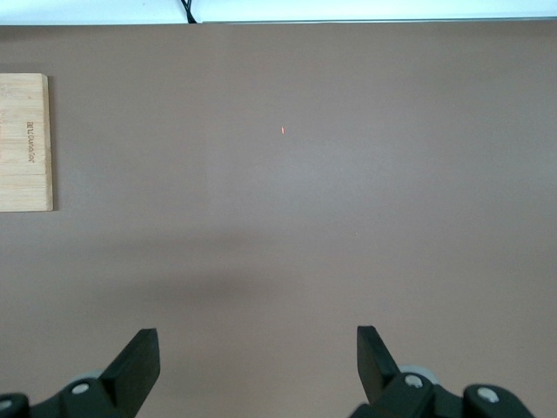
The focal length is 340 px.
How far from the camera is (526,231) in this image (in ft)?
2.066

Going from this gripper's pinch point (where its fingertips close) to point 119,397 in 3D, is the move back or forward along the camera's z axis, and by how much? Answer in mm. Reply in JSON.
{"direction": "back", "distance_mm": 49}

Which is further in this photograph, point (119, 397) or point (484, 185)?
point (484, 185)

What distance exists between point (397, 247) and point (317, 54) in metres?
0.382

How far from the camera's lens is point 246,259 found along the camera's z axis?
614mm

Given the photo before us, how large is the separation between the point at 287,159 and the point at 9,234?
51.7 centimetres

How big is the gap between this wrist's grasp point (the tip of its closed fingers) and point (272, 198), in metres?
0.456

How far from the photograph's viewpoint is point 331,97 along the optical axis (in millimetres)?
610

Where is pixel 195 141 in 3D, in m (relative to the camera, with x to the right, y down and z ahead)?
(-0.153, -0.124, 0.605)

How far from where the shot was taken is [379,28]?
0.610 metres

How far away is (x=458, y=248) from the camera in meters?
0.626

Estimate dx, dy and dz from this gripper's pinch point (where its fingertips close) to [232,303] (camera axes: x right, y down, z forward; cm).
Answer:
(-7.7, 11.0, 45.2)

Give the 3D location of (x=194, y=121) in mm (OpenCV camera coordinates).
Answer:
(-155, -159, 603)

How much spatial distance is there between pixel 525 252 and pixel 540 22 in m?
0.427

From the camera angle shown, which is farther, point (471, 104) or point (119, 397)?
point (471, 104)

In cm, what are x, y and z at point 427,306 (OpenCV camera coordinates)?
(27.6, 17.9, 62.8)

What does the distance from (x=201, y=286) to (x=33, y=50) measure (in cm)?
51.2

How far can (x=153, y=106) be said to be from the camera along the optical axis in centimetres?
60.0

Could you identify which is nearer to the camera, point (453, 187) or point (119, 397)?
point (119, 397)

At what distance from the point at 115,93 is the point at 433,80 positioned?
0.578 metres

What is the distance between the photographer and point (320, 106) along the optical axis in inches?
24.02

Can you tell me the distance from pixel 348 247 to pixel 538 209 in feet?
1.208

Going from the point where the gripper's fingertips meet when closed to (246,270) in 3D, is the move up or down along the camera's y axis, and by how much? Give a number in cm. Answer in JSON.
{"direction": "down", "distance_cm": 5.0}

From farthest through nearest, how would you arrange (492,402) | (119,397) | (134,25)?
(134,25)
(119,397)
(492,402)

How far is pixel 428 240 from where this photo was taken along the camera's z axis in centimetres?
62.4

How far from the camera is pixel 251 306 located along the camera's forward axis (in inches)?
24.29

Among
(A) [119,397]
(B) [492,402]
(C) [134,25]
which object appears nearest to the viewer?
(B) [492,402]
